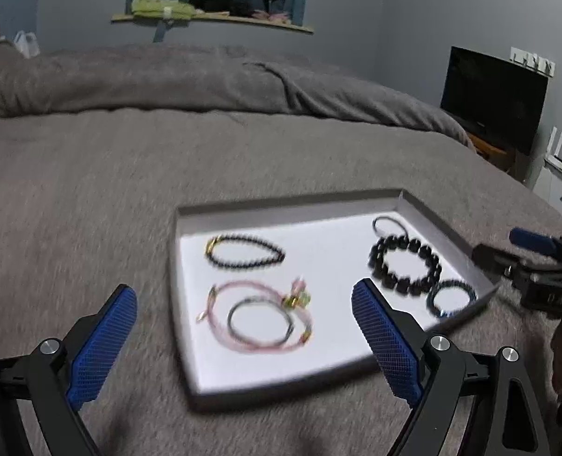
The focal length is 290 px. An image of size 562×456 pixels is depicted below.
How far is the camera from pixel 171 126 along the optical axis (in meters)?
0.535

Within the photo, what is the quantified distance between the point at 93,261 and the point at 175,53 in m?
1.015

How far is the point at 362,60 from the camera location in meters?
2.243

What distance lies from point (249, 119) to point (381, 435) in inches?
25.37

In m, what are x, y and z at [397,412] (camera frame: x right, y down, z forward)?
(0.083, 0.124, 0.152)

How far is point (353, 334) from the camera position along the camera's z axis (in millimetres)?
211

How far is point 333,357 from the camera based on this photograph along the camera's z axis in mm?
193

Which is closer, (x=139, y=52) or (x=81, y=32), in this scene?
(x=139, y=52)

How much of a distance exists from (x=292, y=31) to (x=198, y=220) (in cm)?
230.7

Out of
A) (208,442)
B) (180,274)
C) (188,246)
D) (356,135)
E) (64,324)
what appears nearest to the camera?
(208,442)

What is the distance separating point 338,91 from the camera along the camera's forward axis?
29.31 inches

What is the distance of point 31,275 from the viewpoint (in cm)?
18.6

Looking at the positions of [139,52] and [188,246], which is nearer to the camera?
[188,246]

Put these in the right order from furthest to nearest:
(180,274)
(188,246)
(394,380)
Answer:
1. (188,246)
2. (180,274)
3. (394,380)

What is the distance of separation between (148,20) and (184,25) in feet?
0.922

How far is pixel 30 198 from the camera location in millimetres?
268

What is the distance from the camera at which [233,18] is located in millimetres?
1737

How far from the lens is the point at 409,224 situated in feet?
1.153

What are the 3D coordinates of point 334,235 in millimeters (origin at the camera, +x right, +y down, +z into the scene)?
(60, 9, 315)

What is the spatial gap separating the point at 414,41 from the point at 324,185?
2.249m

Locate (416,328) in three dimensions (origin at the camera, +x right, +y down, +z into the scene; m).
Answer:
(0.046, 0.034, 0.084)

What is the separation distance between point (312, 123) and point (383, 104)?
0.954 ft
